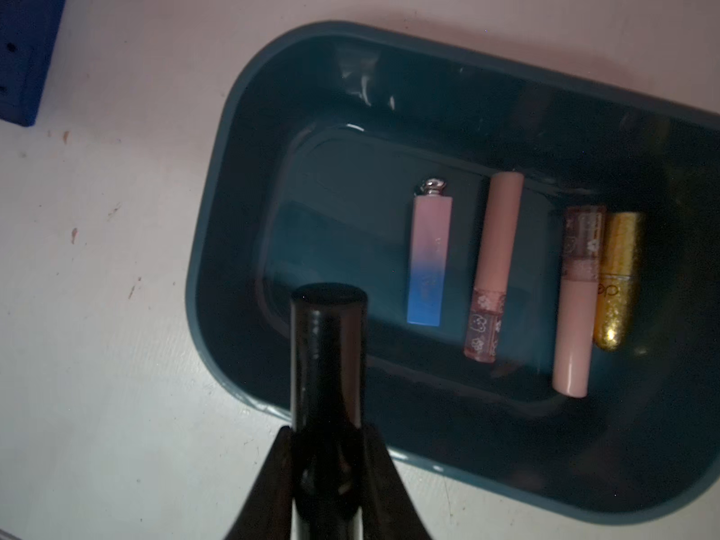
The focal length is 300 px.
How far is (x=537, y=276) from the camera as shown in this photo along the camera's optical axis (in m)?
0.205

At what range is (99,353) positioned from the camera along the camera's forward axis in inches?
8.16

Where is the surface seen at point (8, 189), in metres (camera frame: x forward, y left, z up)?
(0.198, 0.255, 0.055)

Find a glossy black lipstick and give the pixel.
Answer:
(327, 355)

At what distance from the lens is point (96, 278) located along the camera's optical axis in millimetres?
203

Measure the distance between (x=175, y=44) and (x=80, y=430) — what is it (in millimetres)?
269

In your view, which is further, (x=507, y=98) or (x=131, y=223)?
(x=131, y=223)

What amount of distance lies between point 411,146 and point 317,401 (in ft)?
0.541

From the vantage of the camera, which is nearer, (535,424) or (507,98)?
(507,98)

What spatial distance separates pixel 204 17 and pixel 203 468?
0.293m

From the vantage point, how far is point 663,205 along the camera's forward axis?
0.593ft

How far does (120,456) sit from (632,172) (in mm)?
370

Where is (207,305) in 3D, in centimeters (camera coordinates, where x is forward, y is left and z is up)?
(15.0, 7.9, -1.7)

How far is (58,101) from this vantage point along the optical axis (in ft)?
0.637

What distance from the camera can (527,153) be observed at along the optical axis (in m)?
0.182

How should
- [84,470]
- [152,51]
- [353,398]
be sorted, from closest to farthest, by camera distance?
[353,398], [152,51], [84,470]

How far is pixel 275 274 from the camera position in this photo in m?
0.202

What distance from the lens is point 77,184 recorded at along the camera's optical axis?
198 millimetres
